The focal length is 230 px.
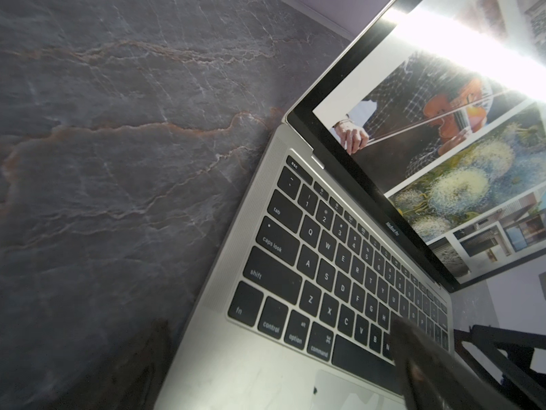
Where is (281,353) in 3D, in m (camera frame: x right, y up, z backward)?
(0.005, -0.074, -0.124)

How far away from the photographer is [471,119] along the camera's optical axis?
160 millimetres

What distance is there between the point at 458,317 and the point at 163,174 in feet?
1.357

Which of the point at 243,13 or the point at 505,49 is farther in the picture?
the point at 243,13

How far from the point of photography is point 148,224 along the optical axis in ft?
0.341

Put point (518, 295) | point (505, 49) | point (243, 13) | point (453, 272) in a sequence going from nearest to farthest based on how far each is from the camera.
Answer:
point (505, 49) < point (243, 13) < point (453, 272) < point (518, 295)

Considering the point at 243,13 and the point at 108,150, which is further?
the point at 243,13

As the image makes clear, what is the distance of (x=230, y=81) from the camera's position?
0.150m

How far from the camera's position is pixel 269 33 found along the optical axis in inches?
7.33

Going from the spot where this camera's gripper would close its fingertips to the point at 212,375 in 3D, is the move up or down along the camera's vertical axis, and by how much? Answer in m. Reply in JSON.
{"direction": "down", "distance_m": 0.020}

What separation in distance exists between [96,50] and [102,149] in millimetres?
46

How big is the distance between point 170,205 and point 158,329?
50 millimetres

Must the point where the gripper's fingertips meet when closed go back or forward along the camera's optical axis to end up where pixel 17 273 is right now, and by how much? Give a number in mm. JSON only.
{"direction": "back", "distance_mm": 18}

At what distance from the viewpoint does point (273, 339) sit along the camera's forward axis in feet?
0.403

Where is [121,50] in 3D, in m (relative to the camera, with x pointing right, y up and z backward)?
(-0.074, 0.071, -0.112)

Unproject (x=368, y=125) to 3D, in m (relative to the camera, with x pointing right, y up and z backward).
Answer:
(0.069, 0.054, -0.165)

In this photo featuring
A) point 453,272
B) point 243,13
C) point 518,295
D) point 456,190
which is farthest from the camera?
point 518,295

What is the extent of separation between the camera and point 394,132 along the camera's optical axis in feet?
0.551

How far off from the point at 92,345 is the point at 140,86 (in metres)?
0.107

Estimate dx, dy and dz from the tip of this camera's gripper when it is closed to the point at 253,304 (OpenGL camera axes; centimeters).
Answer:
(-1.1, 0.1, -2.3)

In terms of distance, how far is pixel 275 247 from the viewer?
13.6 cm

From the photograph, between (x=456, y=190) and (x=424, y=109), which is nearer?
(x=424, y=109)

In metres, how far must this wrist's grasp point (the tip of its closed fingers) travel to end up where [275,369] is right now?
0.039

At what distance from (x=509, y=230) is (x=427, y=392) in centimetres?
23.4

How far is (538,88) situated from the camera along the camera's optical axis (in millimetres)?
145

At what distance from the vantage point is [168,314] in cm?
10.2

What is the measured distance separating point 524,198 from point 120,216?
0.298m
